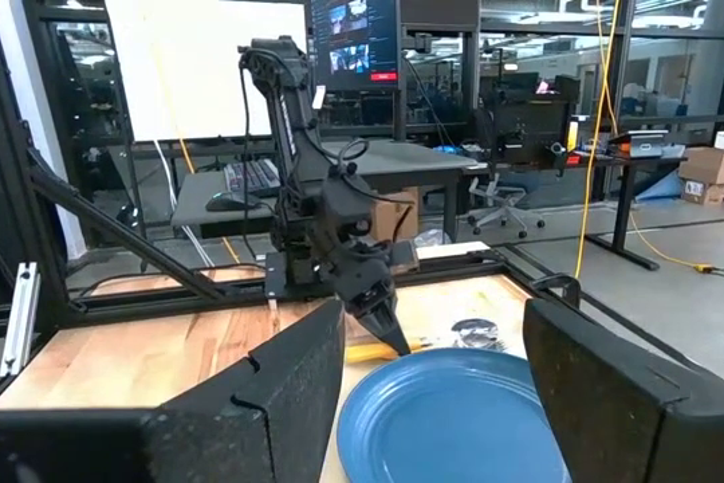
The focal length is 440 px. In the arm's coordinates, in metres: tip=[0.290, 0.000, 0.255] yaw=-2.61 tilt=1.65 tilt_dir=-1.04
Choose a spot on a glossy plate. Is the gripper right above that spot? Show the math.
Glossy plate: at (445, 423)
Going straight down, the gripper lands: below the image
Error right in the image ≈ 0.034 m
Error up in the image ≈ 0.275 m
Image right, in the arm's axes = (cos(yaw), sin(yaw)) = (cos(-2.61), sin(-2.61)) = (-0.862, -0.507)
Image up, in the arm's axes = (-sin(yaw), cos(yaw)) = (0.507, -0.862)
Move = error right × image right + error up × image up = 0.034 × (-0.862, -0.507) + 0.275 × (0.507, -0.862) = (0.110, -0.254) m
Target = tip + move = (0.290, 0.000) + (0.110, -0.254) = (0.400, -0.254) m
Distance to move = √(0.110² + (-0.254)²) = 0.277 m
Lined up (within 0.02 m)? 0.277 ≥ 0.02, so no
